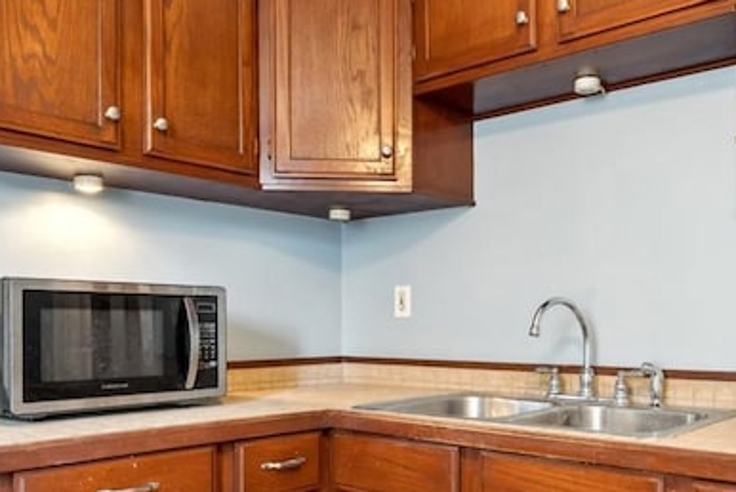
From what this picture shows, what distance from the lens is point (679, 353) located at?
71.1 inches

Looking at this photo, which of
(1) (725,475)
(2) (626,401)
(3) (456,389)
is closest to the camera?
(1) (725,475)

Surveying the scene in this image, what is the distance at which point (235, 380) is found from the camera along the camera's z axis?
90.5 inches

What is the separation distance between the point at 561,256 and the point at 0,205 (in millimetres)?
1507

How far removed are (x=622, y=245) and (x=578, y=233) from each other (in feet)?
0.47

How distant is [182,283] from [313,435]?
0.74m

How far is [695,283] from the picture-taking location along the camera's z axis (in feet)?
5.89

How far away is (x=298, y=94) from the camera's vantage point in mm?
2115

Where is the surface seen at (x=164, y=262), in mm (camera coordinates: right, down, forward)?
(-602, 54, 2225)

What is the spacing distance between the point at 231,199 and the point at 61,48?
703mm

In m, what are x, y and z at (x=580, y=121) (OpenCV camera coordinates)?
(0.63, -0.37, 2.08)

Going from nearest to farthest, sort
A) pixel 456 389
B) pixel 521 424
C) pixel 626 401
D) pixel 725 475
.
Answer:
pixel 725 475, pixel 521 424, pixel 626 401, pixel 456 389

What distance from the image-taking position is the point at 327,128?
6.93 feet

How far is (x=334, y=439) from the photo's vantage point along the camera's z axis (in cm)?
179

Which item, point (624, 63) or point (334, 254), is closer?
point (624, 63)

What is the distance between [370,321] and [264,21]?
1069 mm

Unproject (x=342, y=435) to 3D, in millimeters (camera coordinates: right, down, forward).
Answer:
(-63, 477, 1773)

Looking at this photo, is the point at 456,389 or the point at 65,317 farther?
the point at 456,389

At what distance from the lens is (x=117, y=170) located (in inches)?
76.2

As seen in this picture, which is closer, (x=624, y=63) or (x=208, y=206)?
(x=624, y=63)

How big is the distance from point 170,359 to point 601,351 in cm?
115

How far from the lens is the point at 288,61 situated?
2.11 m

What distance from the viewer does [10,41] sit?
166cm
